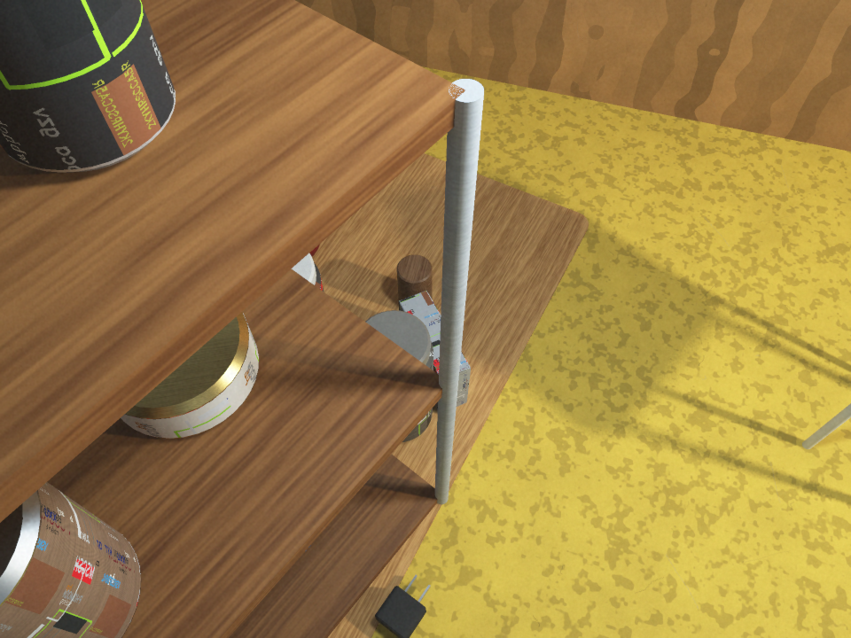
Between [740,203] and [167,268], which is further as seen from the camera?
[740,203]

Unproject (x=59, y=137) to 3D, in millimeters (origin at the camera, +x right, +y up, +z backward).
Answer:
(-99, 49, -182)

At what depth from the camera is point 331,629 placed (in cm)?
51.2

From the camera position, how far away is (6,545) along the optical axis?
0.234m

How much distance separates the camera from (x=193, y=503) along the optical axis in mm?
352

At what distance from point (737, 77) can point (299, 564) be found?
27.21 inches

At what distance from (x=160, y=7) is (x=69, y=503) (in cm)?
19.8

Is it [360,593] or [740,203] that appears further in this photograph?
[740,203]

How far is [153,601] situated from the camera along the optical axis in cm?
32.7

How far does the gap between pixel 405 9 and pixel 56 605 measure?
0.753 meters

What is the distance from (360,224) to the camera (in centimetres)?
73.5

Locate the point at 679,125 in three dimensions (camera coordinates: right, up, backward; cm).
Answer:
(31.0, 23.6, -82.2)

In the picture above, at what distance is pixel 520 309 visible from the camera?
0.676 meters

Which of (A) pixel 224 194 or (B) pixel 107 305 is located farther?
(A) pixel 224 194

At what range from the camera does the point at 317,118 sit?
0.210m

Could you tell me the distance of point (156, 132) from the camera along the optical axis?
199 mm

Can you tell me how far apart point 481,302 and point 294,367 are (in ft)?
1.042
